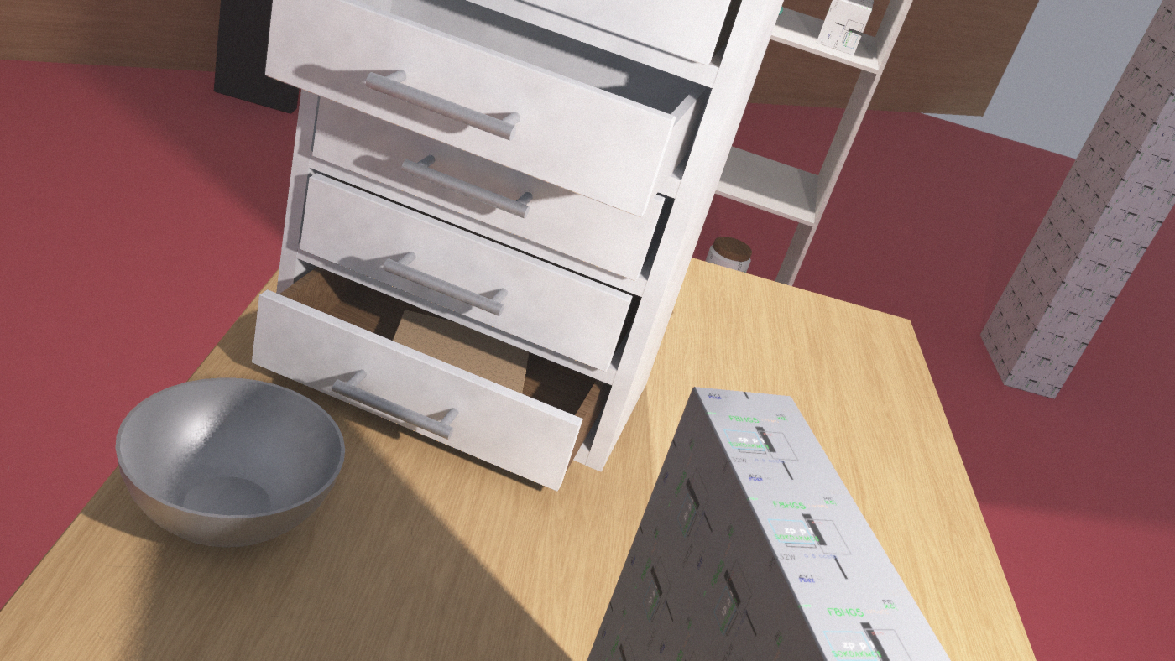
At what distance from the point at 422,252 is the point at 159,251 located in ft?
5.12

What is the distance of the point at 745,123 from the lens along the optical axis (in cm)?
418.1

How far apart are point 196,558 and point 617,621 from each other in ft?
1.09

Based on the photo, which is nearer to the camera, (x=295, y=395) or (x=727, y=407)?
(x=727, y=407)

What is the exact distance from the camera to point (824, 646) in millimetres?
411

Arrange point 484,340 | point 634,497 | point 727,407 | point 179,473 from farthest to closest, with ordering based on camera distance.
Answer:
point 484,340
point 634,497
point 179,473
point 727,407

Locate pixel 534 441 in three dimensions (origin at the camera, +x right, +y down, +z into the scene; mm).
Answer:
(-46, 96, 875)

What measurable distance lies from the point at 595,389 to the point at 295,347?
273 millimetres

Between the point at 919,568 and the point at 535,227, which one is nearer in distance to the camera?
the point at 535,227

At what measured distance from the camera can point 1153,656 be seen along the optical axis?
1958 millimetres

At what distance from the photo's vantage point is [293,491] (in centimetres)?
81.6

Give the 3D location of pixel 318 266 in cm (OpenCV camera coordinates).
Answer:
(-25.3, -6.0, 95.5)

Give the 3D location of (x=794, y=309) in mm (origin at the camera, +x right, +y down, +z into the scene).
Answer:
(278, -29, 1366)

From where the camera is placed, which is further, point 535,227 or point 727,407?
point 535,227

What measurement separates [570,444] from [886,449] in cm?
43.7

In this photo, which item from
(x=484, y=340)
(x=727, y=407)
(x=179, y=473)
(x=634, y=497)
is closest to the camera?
(x=727, y=407)

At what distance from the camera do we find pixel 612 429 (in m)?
0.94

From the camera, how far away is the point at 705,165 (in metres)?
0.80

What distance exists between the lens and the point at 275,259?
2336 mm

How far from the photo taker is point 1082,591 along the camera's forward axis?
2073mm

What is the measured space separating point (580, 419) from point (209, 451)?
0.30 metres

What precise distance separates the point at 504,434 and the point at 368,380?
132mm

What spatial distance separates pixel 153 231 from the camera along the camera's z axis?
7.540 ft
